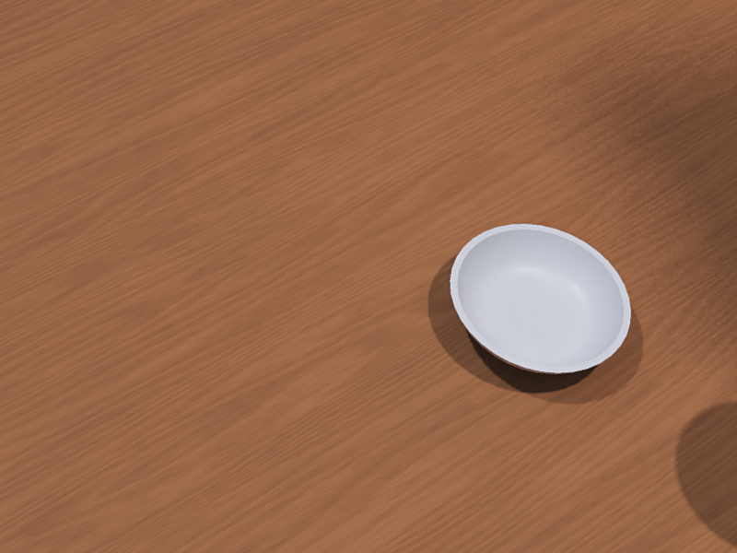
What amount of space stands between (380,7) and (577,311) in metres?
0.195

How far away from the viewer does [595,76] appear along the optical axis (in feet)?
2.775

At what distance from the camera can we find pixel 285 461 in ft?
2.227

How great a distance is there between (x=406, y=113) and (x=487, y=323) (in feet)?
0.407

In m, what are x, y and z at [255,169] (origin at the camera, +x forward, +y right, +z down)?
(0.769, -0.050, -0.047)

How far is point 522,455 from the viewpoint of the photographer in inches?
27.60

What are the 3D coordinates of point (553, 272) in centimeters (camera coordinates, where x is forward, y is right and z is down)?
(75.6, 8.0, -0.2)

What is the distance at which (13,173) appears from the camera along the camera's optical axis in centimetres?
74.2

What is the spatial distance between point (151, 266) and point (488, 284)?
143mm

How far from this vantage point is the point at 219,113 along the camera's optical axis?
78.5 centimetres

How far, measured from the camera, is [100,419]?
675 millimetres

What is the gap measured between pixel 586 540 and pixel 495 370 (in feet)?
0.274

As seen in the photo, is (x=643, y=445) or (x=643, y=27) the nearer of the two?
(x=643, y=445)

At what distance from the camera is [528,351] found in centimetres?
72.9

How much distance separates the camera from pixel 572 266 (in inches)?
29.70

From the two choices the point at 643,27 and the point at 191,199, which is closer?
the point at 191,199

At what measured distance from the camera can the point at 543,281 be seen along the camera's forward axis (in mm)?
754

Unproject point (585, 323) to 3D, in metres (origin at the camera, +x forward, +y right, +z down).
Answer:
(0.744, 0.092, 0.020)

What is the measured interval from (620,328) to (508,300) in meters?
0.050

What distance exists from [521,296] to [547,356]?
0.104 ft
